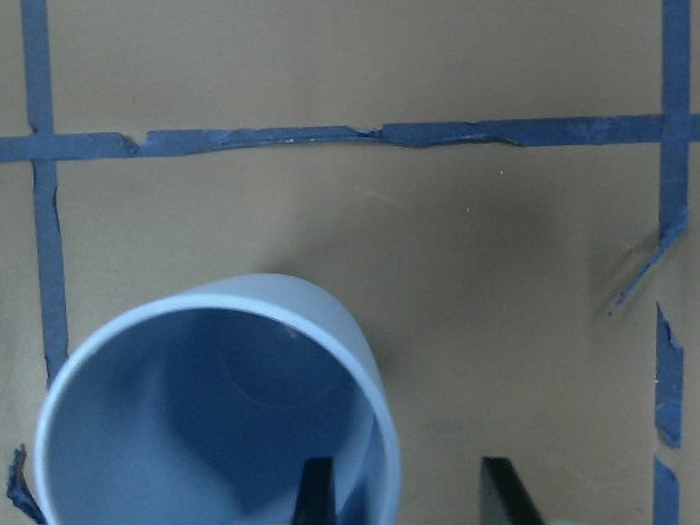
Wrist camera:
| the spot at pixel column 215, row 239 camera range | 0.230 meters |
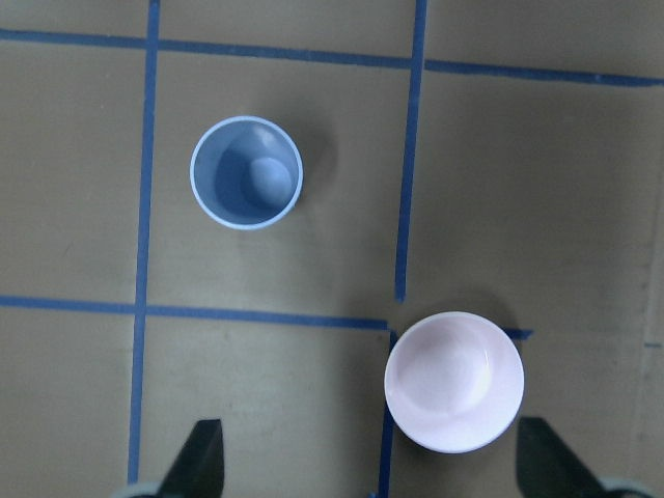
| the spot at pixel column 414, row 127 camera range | 0.437 meters |
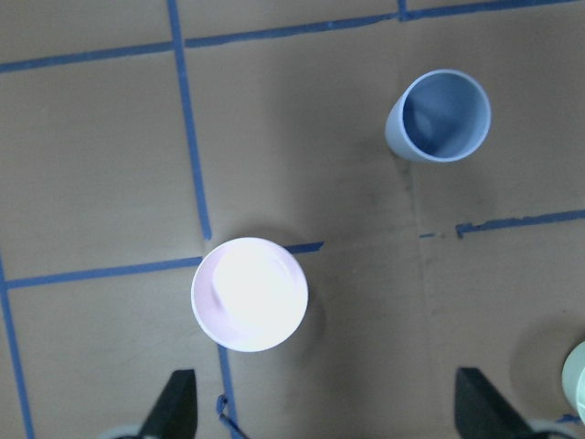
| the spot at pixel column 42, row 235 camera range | 0.473 meters |
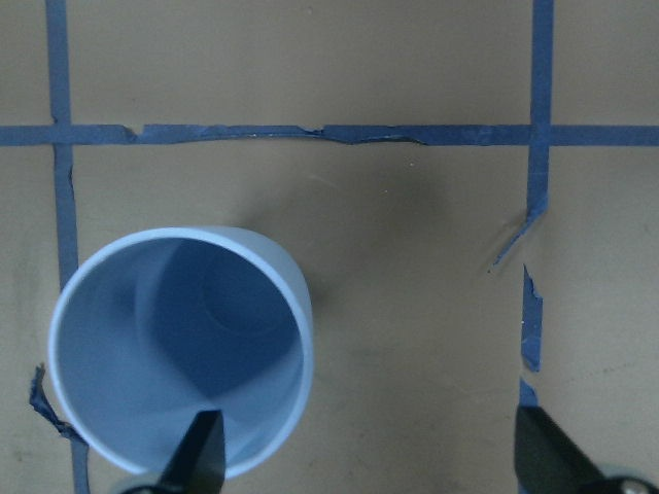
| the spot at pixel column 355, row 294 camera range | 0.240 meters |
